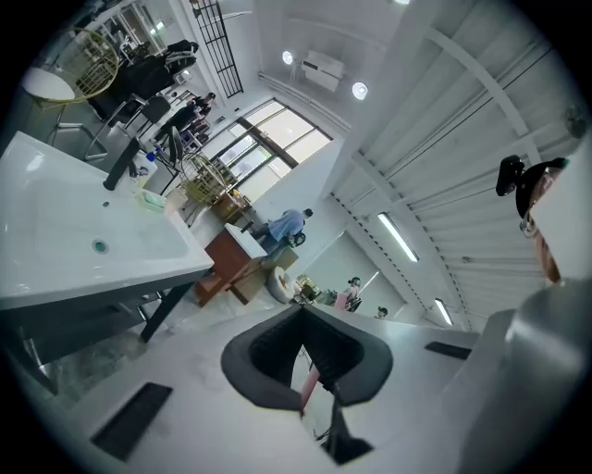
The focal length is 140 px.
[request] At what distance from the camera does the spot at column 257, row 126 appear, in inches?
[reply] 171 inches
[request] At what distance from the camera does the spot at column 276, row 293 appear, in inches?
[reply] 118 inches
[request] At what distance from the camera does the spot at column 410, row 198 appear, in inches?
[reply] 66 inches
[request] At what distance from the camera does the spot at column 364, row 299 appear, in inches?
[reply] 150 inches
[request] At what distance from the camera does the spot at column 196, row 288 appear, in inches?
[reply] 45 inches
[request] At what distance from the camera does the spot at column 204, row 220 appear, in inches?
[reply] 96 inches
